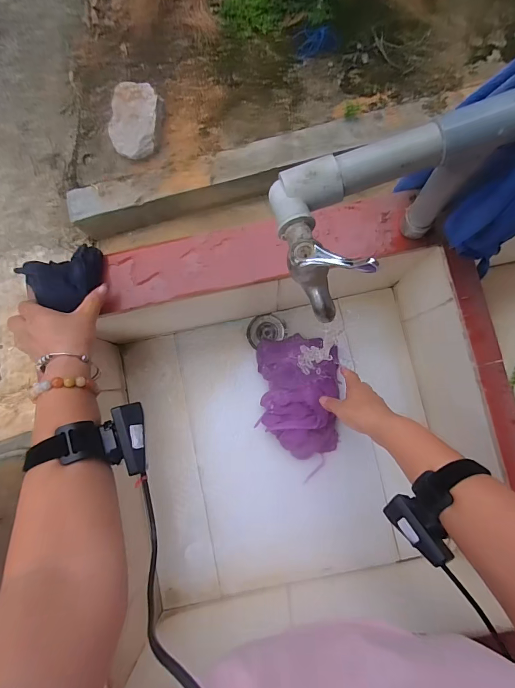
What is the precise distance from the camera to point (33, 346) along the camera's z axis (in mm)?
411

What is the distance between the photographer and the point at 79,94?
1448 mm

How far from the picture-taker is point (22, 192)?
4.912 ft

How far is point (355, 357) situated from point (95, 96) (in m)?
1.53

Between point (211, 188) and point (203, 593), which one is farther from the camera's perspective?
point (211, 188)

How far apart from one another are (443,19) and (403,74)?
0.902 ft

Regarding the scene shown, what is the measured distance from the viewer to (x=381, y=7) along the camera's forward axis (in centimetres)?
141.0

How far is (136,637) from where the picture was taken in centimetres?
52.0

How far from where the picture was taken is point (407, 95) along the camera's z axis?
4.405 ft

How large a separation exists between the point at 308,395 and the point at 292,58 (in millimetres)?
1444

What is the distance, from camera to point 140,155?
4.441 ft

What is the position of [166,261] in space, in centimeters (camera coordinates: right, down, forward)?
(-12.1, -10.8, 48.2)

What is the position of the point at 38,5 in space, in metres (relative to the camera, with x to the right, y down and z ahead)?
(-0.884, -1.364, 1.468)

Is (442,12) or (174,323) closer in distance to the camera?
(174,323)

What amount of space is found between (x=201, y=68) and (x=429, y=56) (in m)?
0.85

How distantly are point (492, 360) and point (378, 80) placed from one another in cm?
137.8

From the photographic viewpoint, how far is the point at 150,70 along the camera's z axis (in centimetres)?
143.1

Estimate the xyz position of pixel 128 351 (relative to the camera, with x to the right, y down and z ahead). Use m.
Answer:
(-0.232, 0.013, 0.657)

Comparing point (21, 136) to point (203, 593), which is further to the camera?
point (21, 136)

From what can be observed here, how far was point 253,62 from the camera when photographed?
1412 millimetres

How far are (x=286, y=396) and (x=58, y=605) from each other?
1.303 ft
